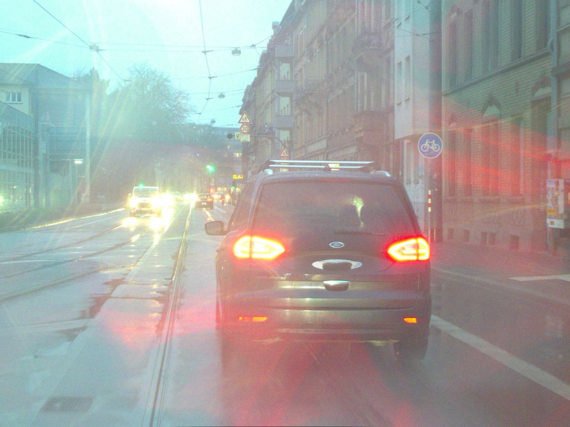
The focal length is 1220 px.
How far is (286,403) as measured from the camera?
946cm

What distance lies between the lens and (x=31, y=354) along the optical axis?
37.5 ft

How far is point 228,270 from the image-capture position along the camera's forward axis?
9694 millimetres

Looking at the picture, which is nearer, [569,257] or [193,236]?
[193,236]

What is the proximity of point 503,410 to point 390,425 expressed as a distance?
34.8 inches

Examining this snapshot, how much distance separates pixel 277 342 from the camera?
31.2 feet

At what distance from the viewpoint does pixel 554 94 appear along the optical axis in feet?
91.0

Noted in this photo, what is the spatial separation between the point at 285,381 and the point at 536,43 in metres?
21.0

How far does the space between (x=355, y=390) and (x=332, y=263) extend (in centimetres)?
100

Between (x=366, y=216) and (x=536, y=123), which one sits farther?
(x=536, y=123)

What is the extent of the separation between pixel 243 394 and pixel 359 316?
110cm

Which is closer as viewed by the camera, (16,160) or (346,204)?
(346,204)

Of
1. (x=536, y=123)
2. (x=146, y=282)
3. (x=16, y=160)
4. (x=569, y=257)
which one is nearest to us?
(x=146, y=282)

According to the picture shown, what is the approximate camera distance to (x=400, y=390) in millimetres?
9603

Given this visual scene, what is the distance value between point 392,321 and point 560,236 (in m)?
17.5

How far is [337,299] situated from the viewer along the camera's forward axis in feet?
31.4

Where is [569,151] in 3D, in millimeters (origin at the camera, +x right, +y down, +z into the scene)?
(6104, -1334, 26282)

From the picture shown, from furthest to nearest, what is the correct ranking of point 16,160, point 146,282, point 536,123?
point 16,160
point 536,123
point 146,282

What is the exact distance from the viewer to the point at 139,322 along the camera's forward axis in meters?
9.54

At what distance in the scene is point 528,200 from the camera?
2942 centimetres

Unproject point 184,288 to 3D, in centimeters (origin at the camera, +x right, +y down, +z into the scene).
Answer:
(-79, 59, 963)

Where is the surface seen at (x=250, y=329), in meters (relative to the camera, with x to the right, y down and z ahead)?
(-0.27, 0.91, 9.63)

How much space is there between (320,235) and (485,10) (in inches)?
1023
